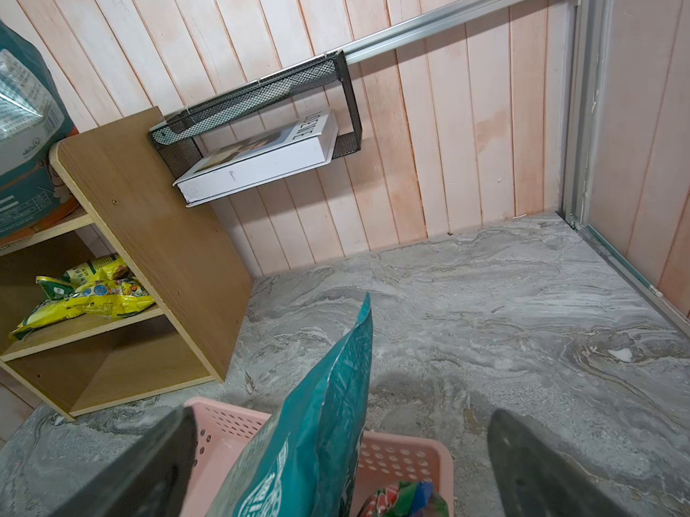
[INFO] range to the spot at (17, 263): 544 mm.
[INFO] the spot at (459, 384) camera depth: 420 mm.
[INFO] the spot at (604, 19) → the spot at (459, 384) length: 539 mm.
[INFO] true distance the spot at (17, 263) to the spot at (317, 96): 604 mm.
